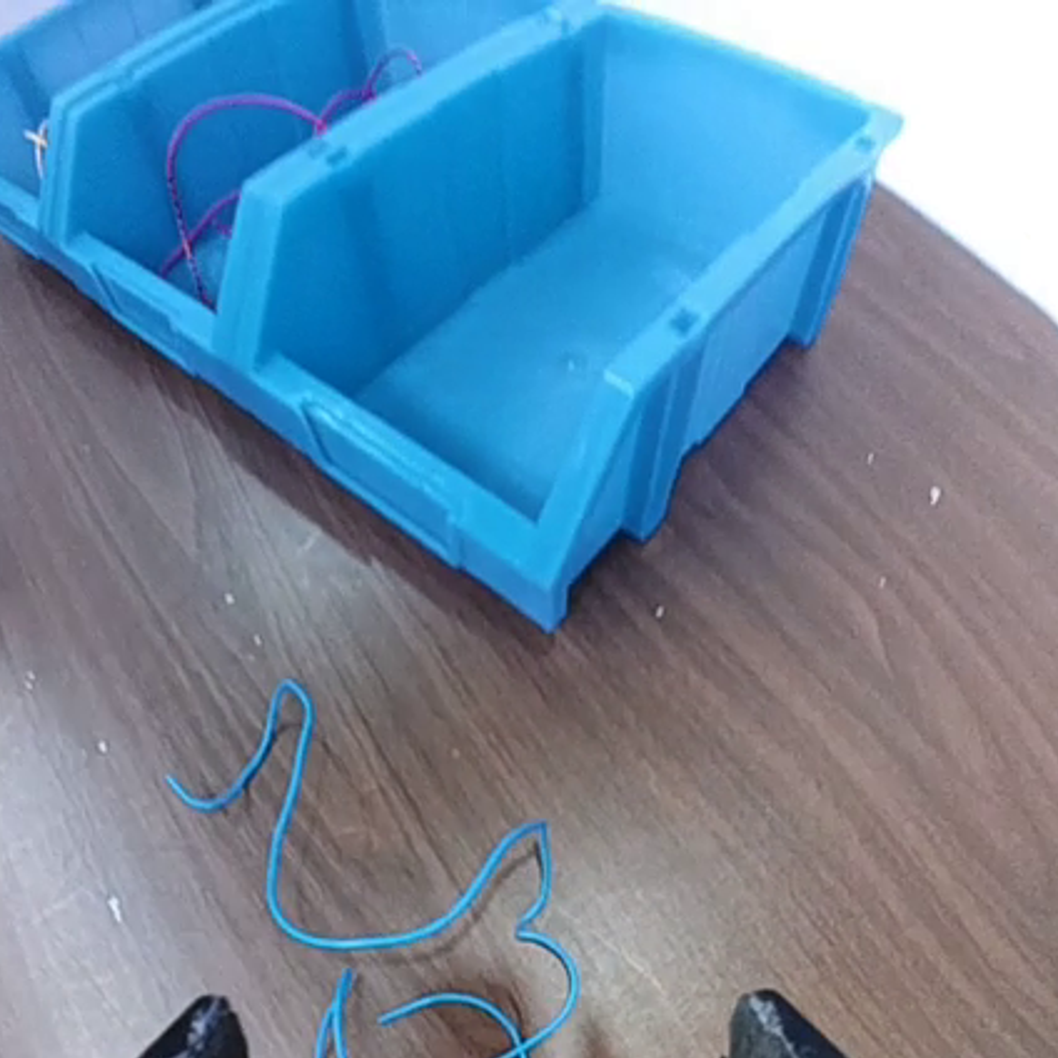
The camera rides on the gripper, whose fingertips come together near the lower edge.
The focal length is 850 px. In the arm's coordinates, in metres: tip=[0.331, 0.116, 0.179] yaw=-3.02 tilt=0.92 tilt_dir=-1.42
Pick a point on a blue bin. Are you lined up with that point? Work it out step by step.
Blue bin: pixel (507, 288)
Where the gripper would land if it went straight down: (509, 1033)
Gap right in the image ~ 0.009 m
Gap up in the image ~ 0.313 m
Image right, in the arm's axes = (cos(yaw), sin(yaw)) = (cos(-3.02), sin(-3.02)) = (-0.993, -0.121)
Image up, in the arm's axes = (-sin(yaw), cos(yaw)) = (0.121, -0.993)
Move = gap right * image right + gap up * image up = 0.009 * (-0.993, -0.121) + 0.313 * (0.121, -0.993) = (0.029, -0.312) m
New position = tip + move = (0.331, 0.116) + (0.029, -0.312) = (0.360, -0.196) m
Distance to move = sqrt(0.029**2 + (-0.312)**2) = 0.313 m
Lined up (within 0.02 m)? 0.313 >= 0.02, so no
